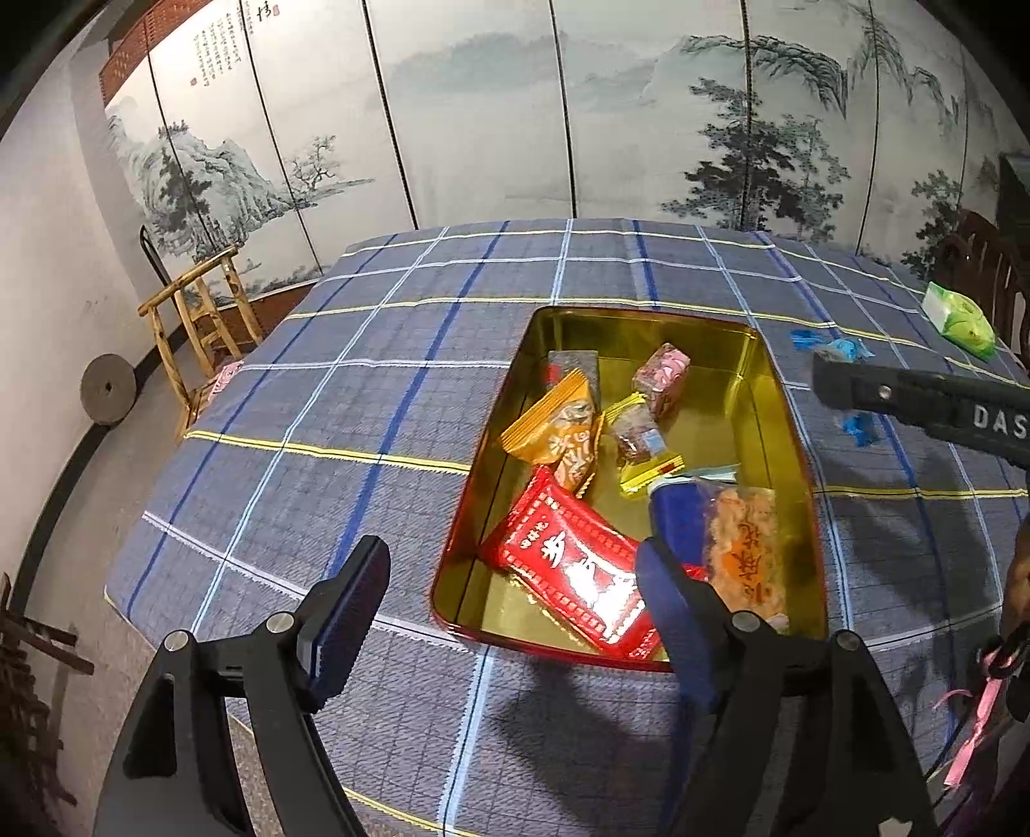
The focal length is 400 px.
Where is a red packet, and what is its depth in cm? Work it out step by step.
Pixel: (563, 550)
Edges: (554, 612), (617, 531)
Size in pixels = √((617 − 554)² + (612 − 531)²) = 103 px
True size ≈ 5.0 cm
Distance from the camera = focal length × true size ÷ size in pixels = 400 × 5.0 ÷ 103 = 19.4 cm
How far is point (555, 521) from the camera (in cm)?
20.0
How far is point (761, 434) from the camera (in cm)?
23.2
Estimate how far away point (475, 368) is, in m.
0.330
